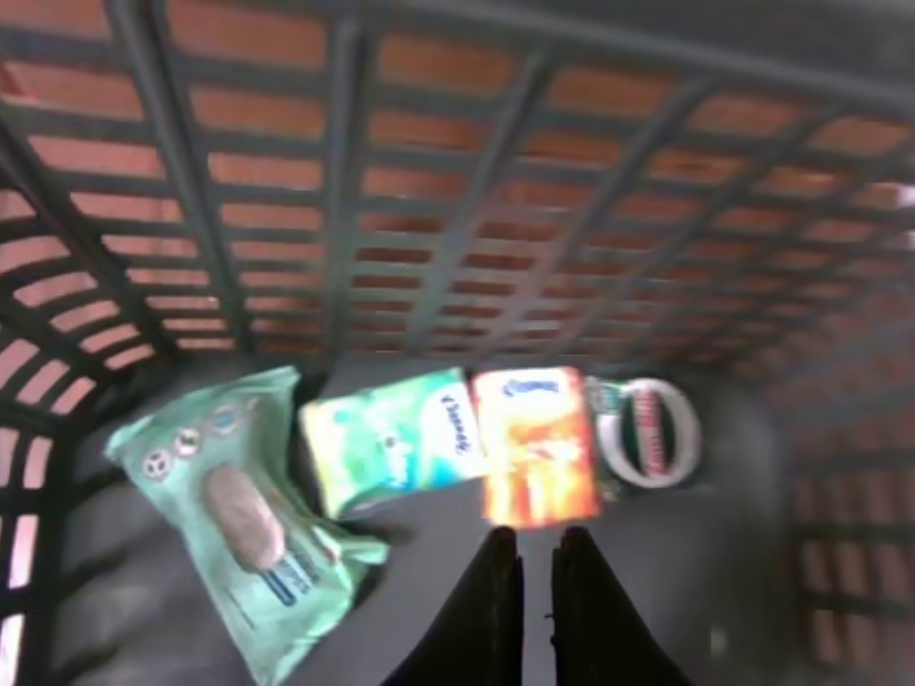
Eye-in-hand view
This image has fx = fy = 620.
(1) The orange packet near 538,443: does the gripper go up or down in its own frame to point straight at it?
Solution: down
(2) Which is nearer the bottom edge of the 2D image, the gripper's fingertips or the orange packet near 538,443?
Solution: the gripper's fingertips
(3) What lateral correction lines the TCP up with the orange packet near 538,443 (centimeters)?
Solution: right: 0.3 cm
